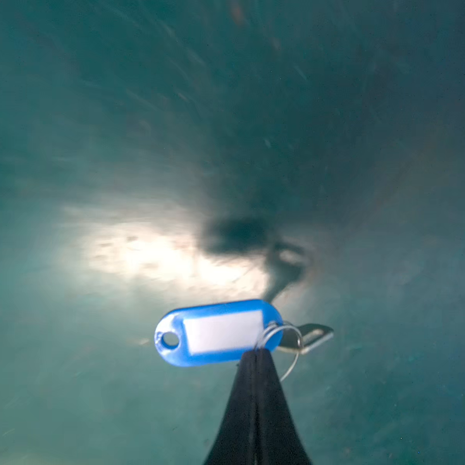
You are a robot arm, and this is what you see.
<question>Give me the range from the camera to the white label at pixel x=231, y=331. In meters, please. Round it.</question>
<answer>0.10 meters.</answer>
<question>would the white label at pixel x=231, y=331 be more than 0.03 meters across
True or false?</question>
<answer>False.</answer>
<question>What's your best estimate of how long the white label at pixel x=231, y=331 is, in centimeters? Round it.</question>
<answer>3 centimeters.</answer>
